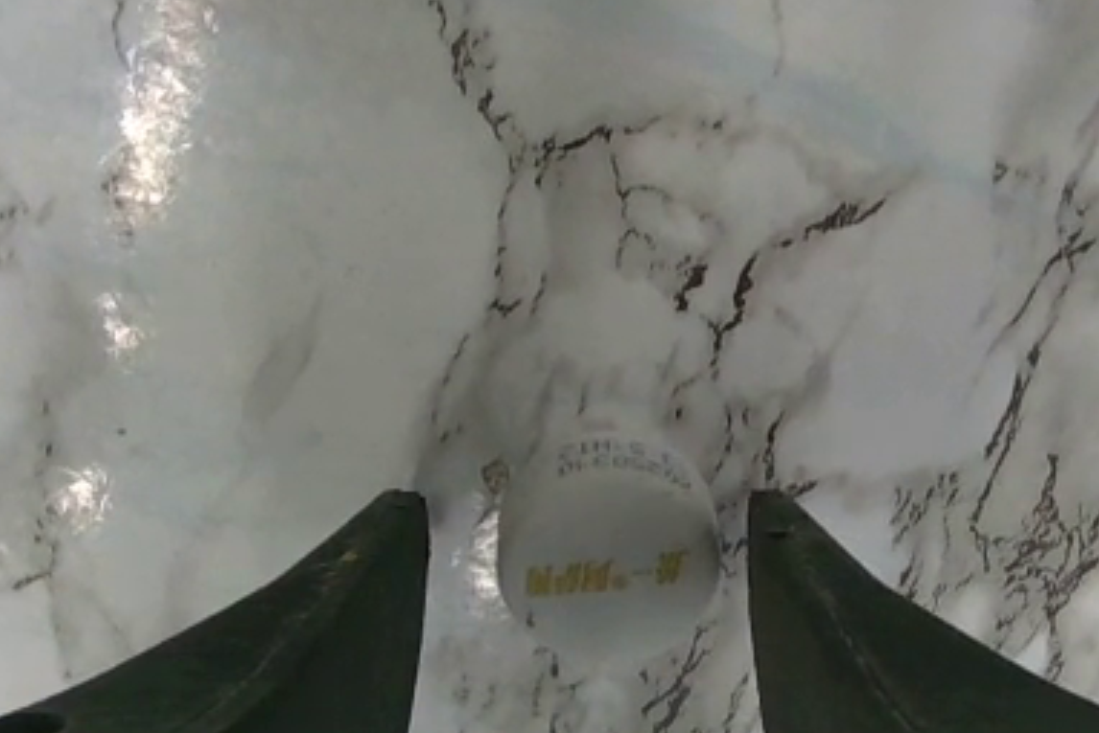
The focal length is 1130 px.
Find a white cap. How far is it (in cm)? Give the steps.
Pixel: (605, 518)
Opposite edges: (608, 423), (608, 662)
Size in pixels = 662 - 423 = 239 px
Physical size: about 3.2 cm
Depth = focal length * physical size / size in pixels = 1130 * 3.2 / 239 = 15.1 cm
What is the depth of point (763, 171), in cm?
14.0
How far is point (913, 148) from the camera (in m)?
0.14
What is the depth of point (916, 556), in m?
0.16
